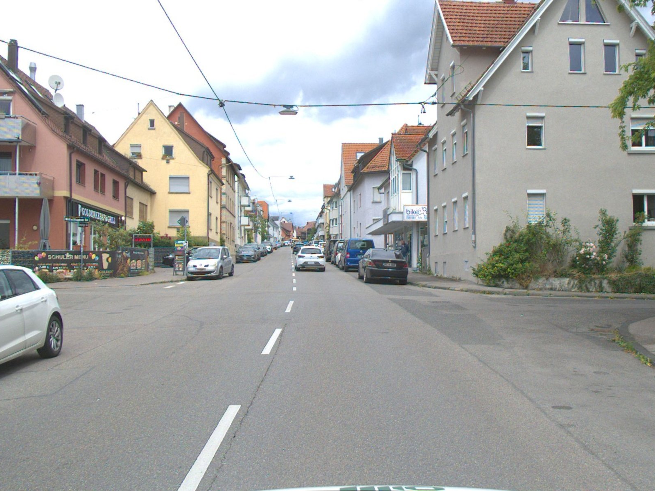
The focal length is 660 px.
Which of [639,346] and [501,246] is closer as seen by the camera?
[639,346]

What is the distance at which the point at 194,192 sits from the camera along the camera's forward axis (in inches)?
2348

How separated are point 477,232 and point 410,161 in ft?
51.8

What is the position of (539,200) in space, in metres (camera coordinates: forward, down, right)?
(26.35, -1.73, 8.56)

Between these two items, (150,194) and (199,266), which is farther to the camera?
(150,194)

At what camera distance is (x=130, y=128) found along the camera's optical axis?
5937 cm

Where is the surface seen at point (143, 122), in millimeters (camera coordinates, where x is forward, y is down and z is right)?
(59691, -10455, -16375)

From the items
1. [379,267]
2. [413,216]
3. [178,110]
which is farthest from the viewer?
[178,110]

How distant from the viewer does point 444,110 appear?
31.7 m

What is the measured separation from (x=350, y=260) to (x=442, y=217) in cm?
868

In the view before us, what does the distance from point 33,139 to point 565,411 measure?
36.1 meters

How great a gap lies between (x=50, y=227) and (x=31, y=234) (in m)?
4.11

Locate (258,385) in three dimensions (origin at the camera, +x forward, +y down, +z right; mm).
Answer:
(7354, 1477, -762)

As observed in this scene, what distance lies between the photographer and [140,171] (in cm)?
5562

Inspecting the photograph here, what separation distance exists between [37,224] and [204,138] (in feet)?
133

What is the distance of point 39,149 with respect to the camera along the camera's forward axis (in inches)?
1450

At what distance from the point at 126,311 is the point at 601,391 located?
44.9 feet

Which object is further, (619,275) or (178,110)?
(178,110)

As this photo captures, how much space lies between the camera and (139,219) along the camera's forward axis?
5484 cm

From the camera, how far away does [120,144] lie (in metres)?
59.4

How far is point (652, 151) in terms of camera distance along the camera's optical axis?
2645 cm

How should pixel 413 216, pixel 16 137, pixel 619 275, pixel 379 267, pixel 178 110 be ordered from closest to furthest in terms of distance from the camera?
1. pixel 619 275
2. pixel 379 267
3. pixel 16 137
4. pixel 413 216
5. pixel 178 110

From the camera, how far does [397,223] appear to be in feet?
141
